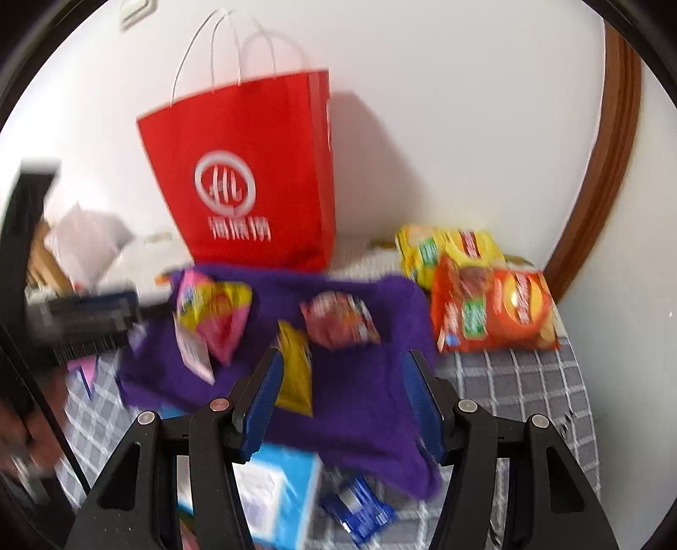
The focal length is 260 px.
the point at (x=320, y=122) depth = 23.9 cm
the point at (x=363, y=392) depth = 25.8 cm
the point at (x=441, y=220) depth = 41.2 cm
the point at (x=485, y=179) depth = 34.6 cm
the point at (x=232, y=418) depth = 6.7 cm
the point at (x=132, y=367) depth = 22.5 cm
